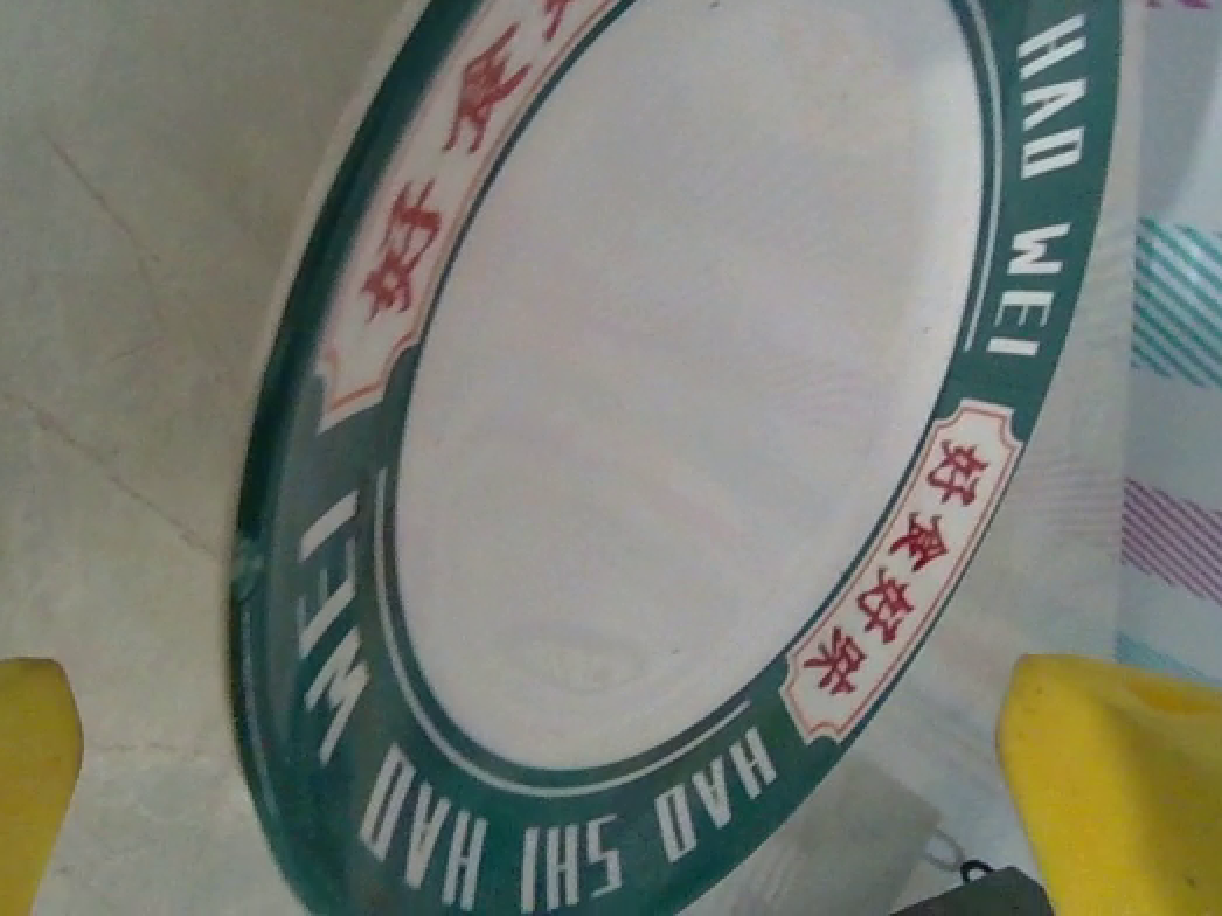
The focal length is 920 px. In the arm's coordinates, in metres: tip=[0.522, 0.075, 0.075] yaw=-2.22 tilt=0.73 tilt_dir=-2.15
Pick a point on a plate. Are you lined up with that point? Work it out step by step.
Plate: at (690, 267)
Going straight down, the gripper lands at: (301, 512)
Error right in the picture ≈ 0.073 m
Error up in the picture ≈ 0.020 m
Picture right, in the arm's axes = (cos(yaw), sin(yaw)) = (cos(-2.22), sin(-2.22)) = (-0.605, -0.797)
Picture up, in the arm's axes = (-sin(yaw), cos(yaw)) = (0.797, -0.605)
Move = error right · picture right + error up · picture up = 0.073 · (-0.605, -0.797) + 0.020 · (0.797, -0.605) = (-0.028, -0.070) m
Goal = tip + move = (0.522, 0.075) + (-0.028, -0.070) = (0.494, 0.005) m
Distance to move = √((-0.028)² + (-0.070)²) = 0.075 m
Lined up (within 0.02 m)? 0.075 ≥ 0.02, so no
